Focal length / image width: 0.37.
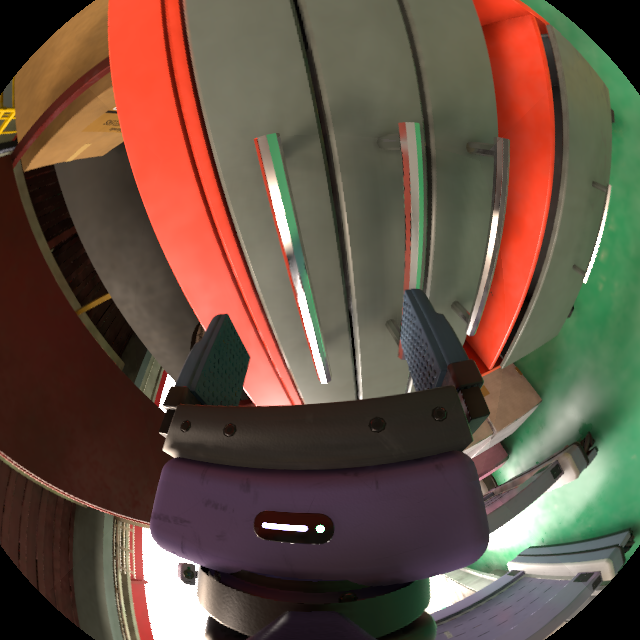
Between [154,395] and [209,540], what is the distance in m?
4.647

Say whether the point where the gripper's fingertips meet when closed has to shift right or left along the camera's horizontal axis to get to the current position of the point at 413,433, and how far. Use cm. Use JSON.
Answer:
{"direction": "right", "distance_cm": 2.6}

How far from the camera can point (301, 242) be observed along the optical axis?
136mm

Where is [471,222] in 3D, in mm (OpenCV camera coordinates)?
(152, -98, 189)

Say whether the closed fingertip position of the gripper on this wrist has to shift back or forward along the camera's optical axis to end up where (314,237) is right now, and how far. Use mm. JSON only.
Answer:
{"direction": "forward", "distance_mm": 45}

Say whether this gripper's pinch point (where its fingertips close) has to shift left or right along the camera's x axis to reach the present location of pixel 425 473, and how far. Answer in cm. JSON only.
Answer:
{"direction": "right", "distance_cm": 2.6}

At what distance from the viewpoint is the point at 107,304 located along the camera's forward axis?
10.844 ft

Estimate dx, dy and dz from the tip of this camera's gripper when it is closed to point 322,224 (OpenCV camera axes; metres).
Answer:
(0.003, -0.078, 0.040)

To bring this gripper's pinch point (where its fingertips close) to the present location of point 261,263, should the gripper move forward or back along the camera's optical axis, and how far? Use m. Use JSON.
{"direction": "forward", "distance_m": 0.050}

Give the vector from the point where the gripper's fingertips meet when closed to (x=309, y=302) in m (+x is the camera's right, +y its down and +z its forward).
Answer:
(-0.006, -0.016, 0.029)

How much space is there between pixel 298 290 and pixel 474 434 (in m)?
0.844

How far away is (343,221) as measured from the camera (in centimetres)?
17.5

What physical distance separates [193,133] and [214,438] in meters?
0.190

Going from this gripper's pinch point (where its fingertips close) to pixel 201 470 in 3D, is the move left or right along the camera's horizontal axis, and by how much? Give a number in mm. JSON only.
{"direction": "left", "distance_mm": 33}

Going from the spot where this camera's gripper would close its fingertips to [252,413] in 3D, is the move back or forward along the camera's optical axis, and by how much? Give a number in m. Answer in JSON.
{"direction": "back", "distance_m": 0.065}

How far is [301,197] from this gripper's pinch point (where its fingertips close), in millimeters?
97

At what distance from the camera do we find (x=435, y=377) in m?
0.080

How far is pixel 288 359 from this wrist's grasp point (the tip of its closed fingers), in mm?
134

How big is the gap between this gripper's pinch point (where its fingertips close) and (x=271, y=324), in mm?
102

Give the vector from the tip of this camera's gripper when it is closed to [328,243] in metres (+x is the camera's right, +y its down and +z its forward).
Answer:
(0.008, -0.066, 0.051)
